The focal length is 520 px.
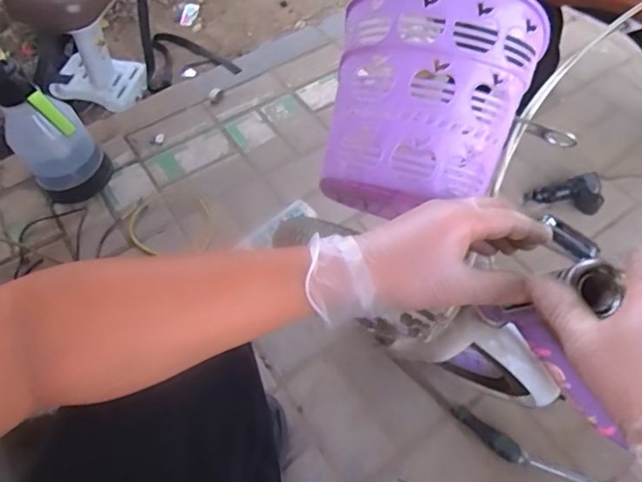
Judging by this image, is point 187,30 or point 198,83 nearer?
point 198,83

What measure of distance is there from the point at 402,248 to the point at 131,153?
956 mm

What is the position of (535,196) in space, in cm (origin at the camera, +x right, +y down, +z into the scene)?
(43.0, -9.1, 103.8)

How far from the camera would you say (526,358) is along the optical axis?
547 millimetres

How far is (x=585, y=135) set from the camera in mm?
1114

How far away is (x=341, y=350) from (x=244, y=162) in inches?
19.19

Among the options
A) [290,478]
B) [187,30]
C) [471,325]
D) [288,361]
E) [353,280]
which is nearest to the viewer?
[353,280]

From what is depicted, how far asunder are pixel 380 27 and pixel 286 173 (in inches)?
29.22

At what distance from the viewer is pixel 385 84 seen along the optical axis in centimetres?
41.2

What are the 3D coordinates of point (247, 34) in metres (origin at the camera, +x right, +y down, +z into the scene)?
(-0.203, -0.569, 1.403)

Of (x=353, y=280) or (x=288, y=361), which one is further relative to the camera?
(x=288, y=361)

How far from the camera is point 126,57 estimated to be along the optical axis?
1.39 metres

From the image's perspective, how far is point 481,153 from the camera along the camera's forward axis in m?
0.41

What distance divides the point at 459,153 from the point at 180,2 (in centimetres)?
137.8

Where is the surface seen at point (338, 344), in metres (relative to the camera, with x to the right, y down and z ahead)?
(0.030, 0.173, 0.885)

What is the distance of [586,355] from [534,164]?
87.8cm

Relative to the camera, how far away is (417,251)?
0.34 m

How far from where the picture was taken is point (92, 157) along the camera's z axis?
1038 mm

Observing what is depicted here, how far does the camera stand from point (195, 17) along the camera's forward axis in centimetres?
146.4

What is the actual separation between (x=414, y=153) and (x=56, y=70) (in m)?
1.21

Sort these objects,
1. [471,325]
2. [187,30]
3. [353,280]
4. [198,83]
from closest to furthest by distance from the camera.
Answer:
[353,280]
[471,325]
[198,83]
[187,30]

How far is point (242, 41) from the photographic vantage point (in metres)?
1.39

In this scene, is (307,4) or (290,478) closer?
(290,478)
